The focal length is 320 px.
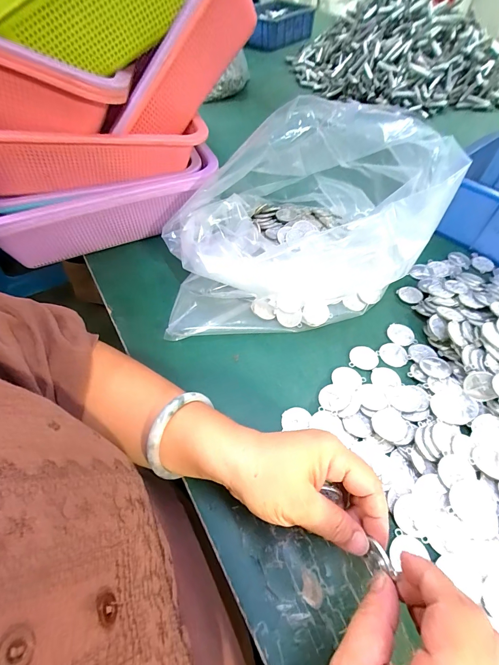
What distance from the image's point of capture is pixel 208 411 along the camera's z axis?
252 mm

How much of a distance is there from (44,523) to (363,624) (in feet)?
0.567

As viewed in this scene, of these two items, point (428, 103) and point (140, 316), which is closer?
point (140, 316)

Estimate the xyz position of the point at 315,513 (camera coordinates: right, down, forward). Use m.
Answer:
(0.041, 0.114, 0.202)

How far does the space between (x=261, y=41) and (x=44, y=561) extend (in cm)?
152.3

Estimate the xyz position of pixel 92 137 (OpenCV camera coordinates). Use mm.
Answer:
(-153, -189, 312)

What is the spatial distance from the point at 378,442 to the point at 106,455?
8.90 inches

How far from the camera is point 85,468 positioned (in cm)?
18.5

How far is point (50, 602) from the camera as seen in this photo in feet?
0.450

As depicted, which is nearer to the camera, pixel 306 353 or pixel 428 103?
pixel 306 353

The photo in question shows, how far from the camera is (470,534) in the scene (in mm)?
244

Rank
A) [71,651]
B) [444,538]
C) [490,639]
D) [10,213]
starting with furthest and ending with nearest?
1. [10,213]
2. [444,538]
3. [490,639]
4. [71,651]

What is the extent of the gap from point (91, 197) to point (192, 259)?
0.134 meters

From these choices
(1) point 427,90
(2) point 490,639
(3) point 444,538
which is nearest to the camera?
(2) point 490,639

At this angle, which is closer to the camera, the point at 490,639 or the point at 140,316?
the point at 490,639

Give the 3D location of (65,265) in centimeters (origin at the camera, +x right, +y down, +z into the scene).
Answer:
(-60.0, -21.7, 104.8)

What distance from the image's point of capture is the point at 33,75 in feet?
0.841

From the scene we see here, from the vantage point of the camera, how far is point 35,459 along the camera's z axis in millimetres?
167

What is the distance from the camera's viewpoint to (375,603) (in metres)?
0.180

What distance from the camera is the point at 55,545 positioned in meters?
0.151

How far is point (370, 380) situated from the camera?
0.329 meters

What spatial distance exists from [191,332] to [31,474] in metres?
0.213

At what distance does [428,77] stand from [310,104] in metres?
0.632
